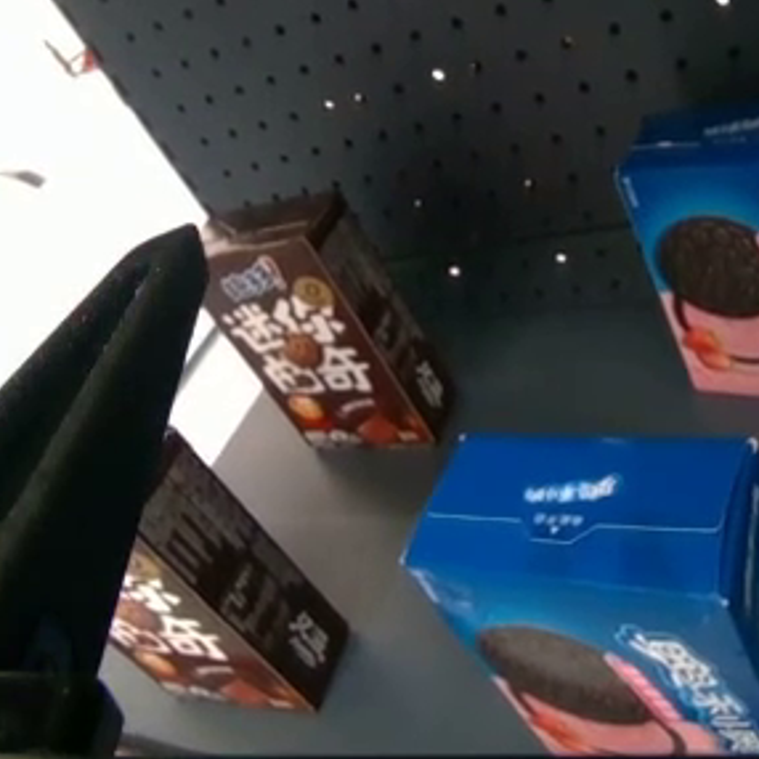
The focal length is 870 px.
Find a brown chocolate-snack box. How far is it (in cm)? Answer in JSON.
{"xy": [301, 298], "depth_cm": 44.3}
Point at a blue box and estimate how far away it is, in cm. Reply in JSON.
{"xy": [749, 179], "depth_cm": 33.1}
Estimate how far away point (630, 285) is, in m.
0.503
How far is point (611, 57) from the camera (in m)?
0.412
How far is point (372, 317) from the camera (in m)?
0.453
